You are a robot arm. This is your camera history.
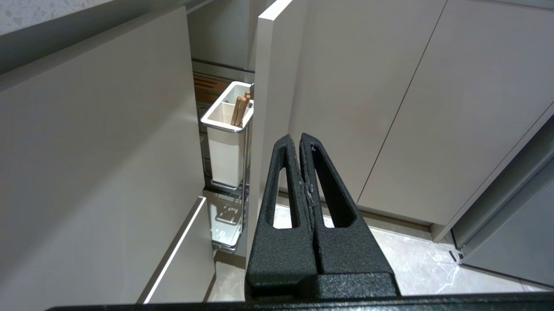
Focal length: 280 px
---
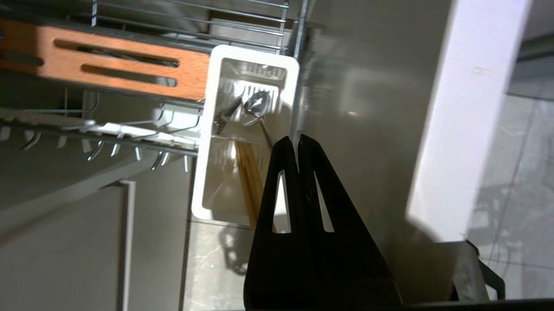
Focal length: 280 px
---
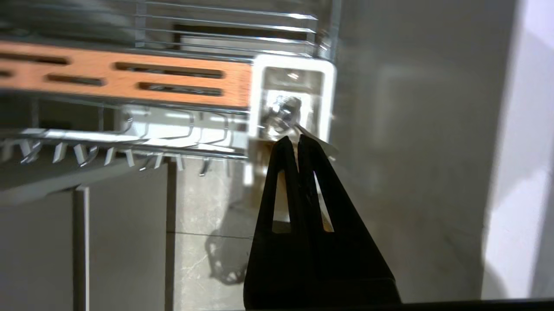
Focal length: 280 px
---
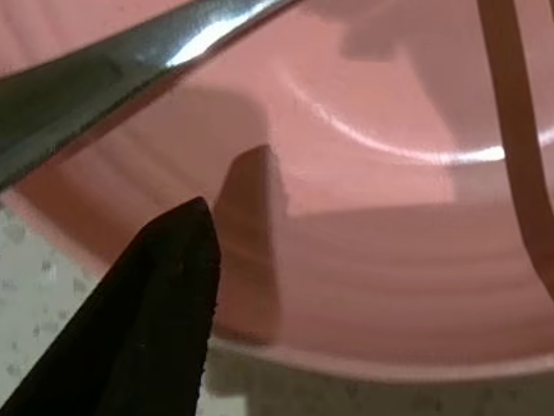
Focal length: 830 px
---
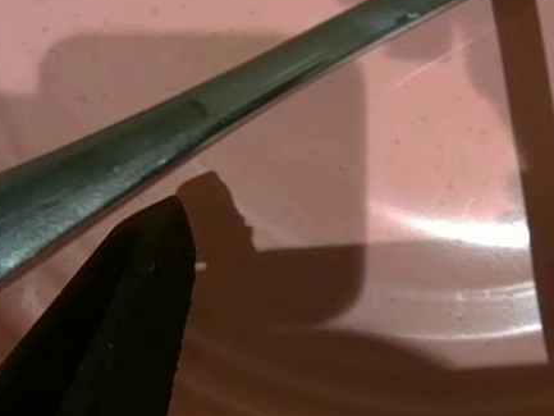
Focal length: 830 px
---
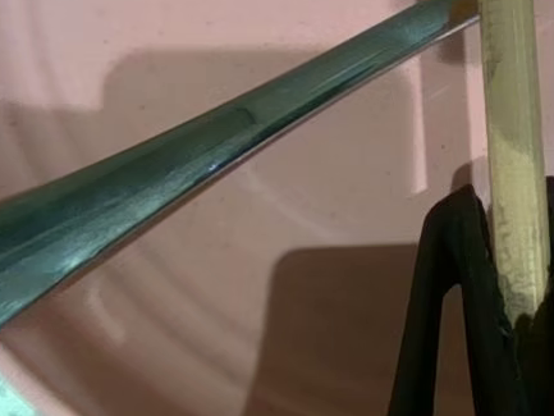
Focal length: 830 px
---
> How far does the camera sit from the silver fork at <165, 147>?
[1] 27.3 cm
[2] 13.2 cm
2
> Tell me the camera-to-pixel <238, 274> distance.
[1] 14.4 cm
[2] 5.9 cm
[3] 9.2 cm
1
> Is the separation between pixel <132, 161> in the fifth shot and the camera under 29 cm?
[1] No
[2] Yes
2
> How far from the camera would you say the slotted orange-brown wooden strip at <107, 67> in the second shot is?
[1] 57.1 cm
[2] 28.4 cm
2
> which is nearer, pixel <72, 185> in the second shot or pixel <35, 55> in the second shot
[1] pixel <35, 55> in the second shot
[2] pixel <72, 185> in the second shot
1
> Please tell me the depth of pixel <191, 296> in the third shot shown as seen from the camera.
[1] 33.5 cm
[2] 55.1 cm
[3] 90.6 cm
3
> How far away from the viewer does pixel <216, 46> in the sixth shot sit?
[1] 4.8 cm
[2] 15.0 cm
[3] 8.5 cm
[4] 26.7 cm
2
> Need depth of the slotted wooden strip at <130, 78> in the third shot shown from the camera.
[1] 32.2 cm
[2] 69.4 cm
1
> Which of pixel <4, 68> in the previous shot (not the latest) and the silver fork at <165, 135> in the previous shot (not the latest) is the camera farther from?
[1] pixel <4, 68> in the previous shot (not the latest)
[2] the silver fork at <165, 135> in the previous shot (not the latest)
1
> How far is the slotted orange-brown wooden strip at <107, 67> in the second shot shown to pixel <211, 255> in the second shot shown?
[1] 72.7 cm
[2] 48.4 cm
1
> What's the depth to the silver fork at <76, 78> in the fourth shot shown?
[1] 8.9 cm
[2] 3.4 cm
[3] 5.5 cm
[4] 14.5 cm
4
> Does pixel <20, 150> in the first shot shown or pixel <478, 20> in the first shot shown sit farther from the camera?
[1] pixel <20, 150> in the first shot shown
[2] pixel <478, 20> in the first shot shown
2
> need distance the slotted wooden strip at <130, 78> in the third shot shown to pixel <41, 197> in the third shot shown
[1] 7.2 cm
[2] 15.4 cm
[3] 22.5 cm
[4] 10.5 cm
3
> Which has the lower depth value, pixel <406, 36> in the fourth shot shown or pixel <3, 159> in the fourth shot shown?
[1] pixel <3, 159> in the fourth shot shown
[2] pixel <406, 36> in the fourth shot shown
1
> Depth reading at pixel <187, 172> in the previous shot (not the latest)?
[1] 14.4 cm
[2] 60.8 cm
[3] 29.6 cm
1
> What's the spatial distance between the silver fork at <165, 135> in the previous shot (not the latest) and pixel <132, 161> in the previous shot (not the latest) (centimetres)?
0.6 cm
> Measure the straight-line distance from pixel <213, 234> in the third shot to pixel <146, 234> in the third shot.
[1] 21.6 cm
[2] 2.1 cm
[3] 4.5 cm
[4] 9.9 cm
1
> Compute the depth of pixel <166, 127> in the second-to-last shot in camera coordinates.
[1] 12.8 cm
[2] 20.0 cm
1
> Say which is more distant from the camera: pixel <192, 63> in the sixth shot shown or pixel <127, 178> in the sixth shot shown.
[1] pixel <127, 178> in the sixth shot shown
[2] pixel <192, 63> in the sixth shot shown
2
